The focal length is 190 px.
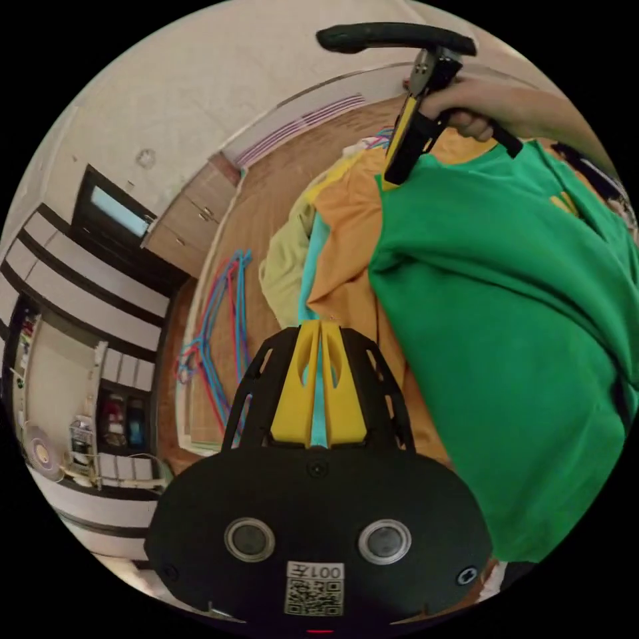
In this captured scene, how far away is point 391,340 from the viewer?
14.9cm

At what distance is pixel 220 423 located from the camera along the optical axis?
27.7cm

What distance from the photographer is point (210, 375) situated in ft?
1.040

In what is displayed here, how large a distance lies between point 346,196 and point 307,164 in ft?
1.986

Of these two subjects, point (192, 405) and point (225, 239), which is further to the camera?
point (225, 239)

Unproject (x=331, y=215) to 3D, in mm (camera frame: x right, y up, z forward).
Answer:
(13, 168, 264)

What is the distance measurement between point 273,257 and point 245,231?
1.144 feet

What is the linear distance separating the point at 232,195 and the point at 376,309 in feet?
5.172

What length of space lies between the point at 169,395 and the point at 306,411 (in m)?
2.494

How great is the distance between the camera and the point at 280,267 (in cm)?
31.9

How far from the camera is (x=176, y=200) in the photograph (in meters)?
1.007

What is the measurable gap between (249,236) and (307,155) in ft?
1.906

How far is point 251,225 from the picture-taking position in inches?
22.17

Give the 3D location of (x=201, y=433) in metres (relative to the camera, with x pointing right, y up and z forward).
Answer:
(-0.251, -0.228, 0.296)

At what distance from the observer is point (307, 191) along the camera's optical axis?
1.223ft

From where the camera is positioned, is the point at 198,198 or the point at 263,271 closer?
the point at 263,271

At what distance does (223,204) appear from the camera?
1.193m

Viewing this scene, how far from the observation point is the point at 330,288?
21.0 cm

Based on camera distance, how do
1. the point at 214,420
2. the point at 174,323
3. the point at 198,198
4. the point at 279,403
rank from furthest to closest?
the point at 174,323 > the point at 198,198 > the point at 214,420 > the point at 279,403

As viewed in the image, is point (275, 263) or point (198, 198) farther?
point (198, 198)

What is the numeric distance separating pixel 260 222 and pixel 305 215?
289 millimetres

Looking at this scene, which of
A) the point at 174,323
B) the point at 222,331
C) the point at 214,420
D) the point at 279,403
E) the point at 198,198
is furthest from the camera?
the point at 174,323

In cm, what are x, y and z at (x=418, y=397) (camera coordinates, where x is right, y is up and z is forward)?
(7.8, -6.1, 13.4)
